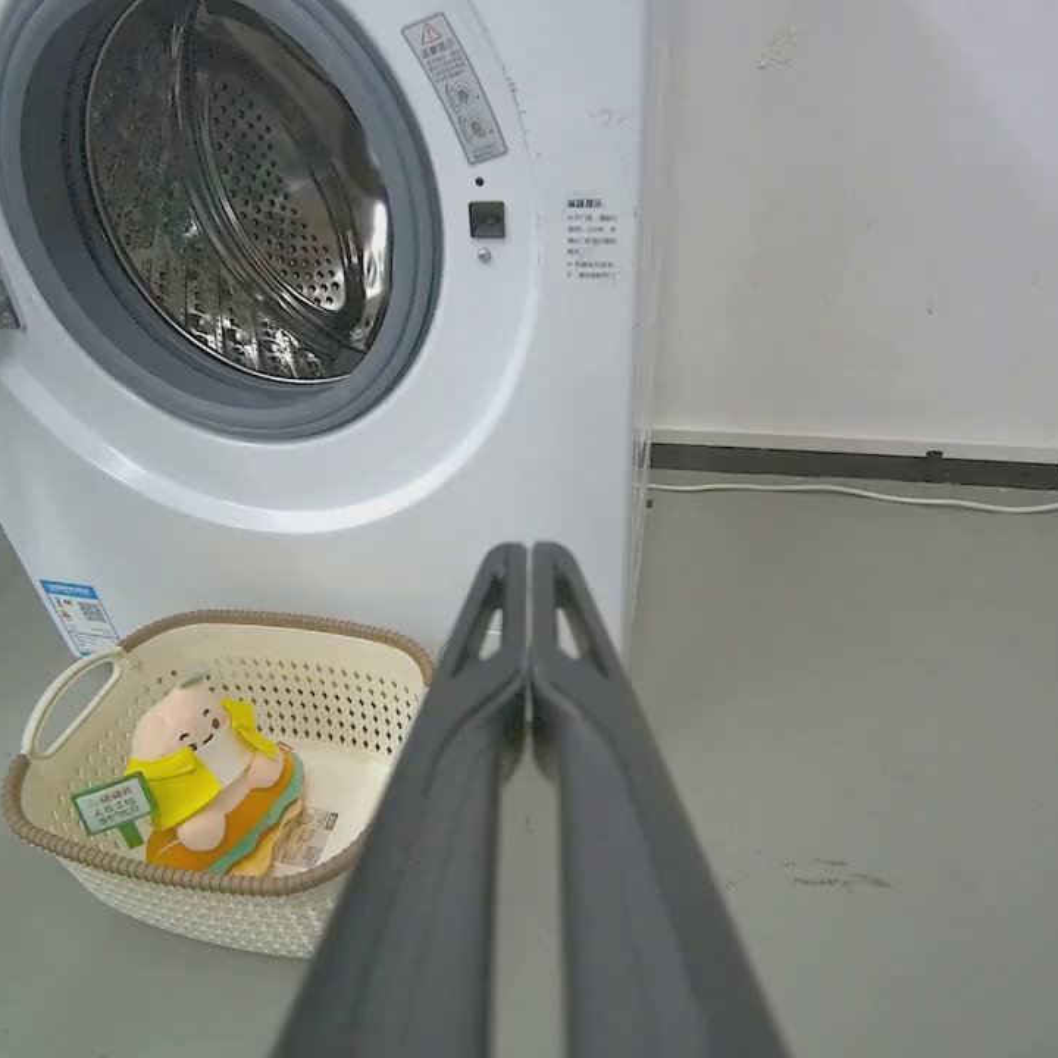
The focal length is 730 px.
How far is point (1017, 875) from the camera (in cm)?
58.9
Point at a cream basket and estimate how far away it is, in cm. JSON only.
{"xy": [328, 678], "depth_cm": 66.4}
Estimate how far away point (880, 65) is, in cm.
77.2
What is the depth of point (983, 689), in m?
0.74
